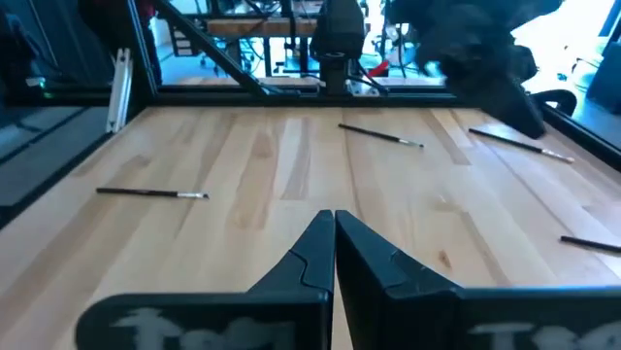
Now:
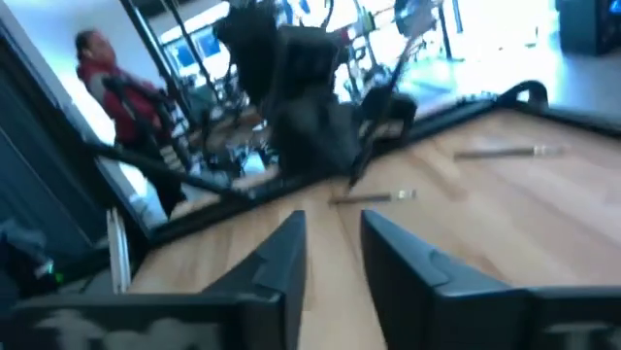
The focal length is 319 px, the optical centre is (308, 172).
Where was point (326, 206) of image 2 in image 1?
[334, 128]
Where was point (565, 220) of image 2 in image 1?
[545, 210]
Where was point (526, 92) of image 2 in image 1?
[555, 103]
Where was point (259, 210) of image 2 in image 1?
[268, 110]
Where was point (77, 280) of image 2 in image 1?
[67, 106]
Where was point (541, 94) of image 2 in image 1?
[569, 109]
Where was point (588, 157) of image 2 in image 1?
[585, 173]
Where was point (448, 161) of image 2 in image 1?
[461, 132]
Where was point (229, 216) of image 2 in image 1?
[237, 104]
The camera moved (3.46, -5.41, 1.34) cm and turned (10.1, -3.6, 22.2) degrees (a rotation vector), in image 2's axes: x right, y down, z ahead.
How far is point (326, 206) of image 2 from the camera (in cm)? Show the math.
Match in image 1: (334, 128)
Lens distortion: small
Without the rotation = (334, 128) rotated by (-10.1, 3.6, -22.2) degrees = (346, 173)
Disparity in y = 173 - 206 = -33 px
Pixels from centre = 173 - 172 = 1 px
Depth = (focal length * move down - pixels from centre * move ahead) / disparity = (319 * (-5.41) - 1 * 1.34) / (-33) = (-1725.79 - 1.34) / (-33) = -1727.13 / (-33) = 52.3 cm
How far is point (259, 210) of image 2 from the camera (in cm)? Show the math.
Match in image 1: (268, 110)
Lens distortion: small
Without the rotation = (268, 110) rotated by (-10.1, 3.6, -22.2) degrees = (279, 181)
Disparity in y = 181 - 210 = -29 px
Pixels from centre = 181 - 172 = 9 px
Depth = (focal length * move down - pixels from centre * move ahead) / disparity = (319 * (-5.41) - 9 * 1.34) / (-29) = (-1725.79 - 12.06) / (-29) = -1737.85 / (-29) = 59.9 cm
